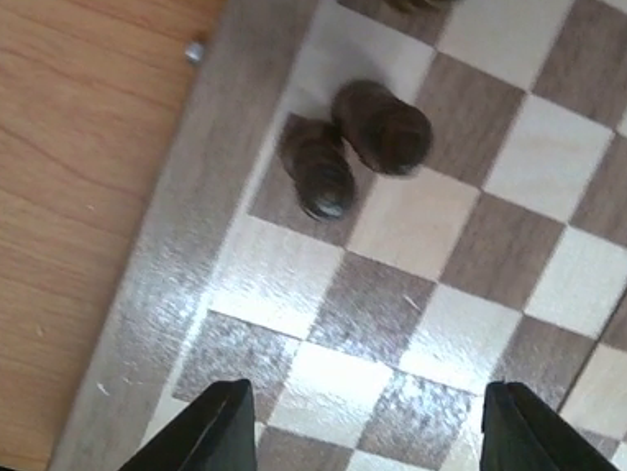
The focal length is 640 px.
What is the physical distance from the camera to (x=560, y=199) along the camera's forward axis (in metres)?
0.18

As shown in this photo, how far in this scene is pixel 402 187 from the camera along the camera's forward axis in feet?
0.59

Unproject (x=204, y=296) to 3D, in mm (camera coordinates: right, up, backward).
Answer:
(-31, -17, -187)

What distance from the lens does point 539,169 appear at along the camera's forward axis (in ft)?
0.59

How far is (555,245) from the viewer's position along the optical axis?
18.9 cm

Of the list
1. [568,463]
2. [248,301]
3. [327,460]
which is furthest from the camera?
[327,460]

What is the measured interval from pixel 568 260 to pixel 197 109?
0.12m

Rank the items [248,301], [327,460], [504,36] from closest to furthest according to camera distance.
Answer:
1. [504,36]
2. [248,301]
3. [327,460]

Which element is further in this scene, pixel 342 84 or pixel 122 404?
pixel 122 404

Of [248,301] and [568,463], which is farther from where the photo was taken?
[248,301]

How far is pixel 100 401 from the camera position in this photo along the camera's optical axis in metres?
0.20

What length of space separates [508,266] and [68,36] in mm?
144

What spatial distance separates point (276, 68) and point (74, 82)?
0.06 m

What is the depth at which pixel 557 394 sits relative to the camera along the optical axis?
207mm

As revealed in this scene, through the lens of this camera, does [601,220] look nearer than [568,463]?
No

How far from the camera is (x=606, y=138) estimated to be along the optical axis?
7.03 inches

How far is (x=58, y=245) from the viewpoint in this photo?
204 mm

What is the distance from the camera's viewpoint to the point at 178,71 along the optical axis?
18.9 cm

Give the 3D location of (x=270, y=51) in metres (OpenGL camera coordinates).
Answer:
(-0.011, 0.048, -0.165)

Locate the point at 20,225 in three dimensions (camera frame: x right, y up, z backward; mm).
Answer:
(-88, 3, -201)

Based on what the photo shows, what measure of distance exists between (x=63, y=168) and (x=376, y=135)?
0.11 m

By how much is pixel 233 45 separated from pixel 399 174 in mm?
66

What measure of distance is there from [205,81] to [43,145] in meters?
0.06
